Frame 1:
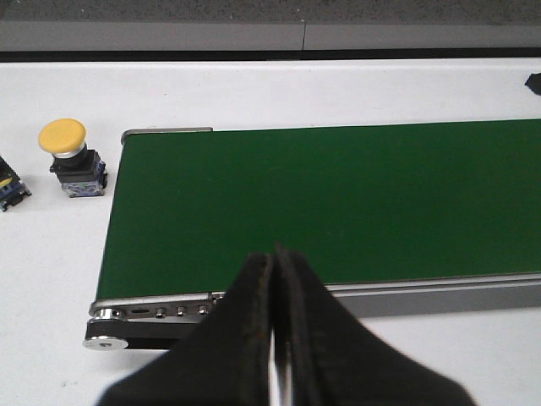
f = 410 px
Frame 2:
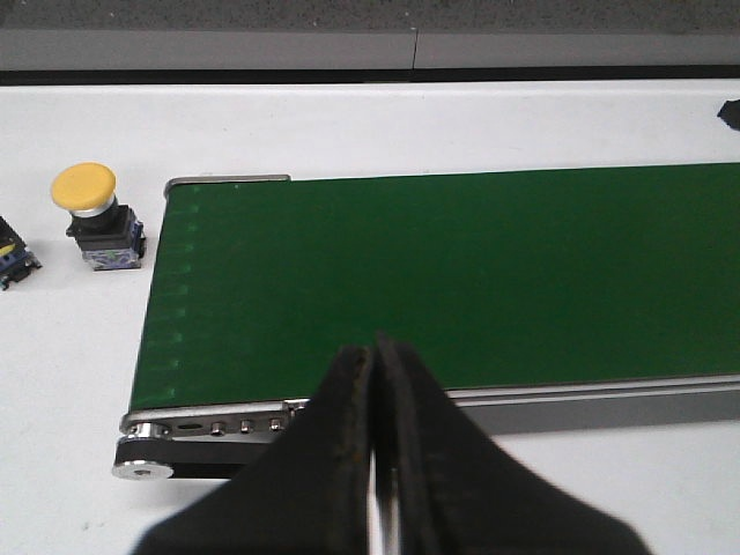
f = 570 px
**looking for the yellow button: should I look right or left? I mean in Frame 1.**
left

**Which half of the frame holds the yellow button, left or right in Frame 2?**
left

